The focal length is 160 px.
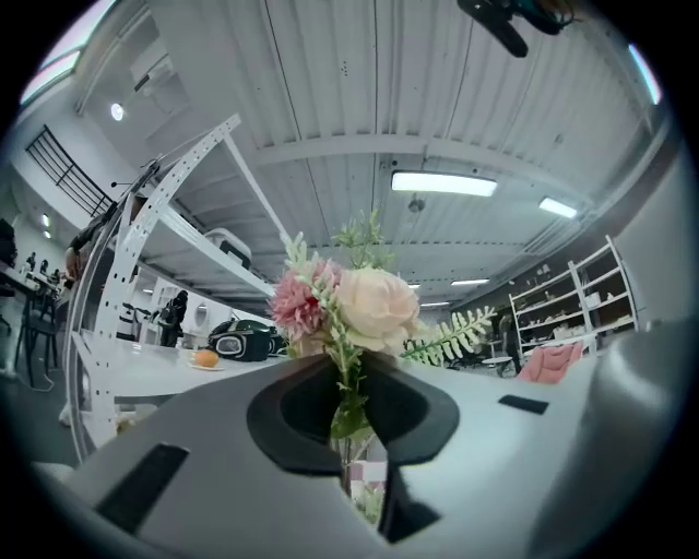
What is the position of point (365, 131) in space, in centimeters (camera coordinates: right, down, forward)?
(17.6, -133.6, 126.2)

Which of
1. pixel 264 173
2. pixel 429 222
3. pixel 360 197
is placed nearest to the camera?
pixel 264 173

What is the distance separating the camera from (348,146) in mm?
1288

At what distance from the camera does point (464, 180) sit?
1.295m

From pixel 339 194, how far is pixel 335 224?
58.9 cm

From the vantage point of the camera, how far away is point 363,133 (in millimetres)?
1279

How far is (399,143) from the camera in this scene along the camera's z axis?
1.252 meters

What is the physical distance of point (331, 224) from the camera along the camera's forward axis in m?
2.533

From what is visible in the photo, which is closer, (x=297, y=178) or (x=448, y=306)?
(x=297, y=178)

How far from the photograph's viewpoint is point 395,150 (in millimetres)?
1260

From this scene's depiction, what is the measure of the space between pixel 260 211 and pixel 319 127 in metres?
1.088

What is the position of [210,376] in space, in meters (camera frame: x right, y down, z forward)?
(-0.436, 0.331, 0.383)

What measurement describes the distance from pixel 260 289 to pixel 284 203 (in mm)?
1744

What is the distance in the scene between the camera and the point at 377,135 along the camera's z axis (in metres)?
1.262

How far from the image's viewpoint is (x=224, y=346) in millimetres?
761

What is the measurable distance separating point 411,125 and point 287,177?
1428mm

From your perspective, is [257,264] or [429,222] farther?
[429,222]

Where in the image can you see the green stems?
(348, 421)
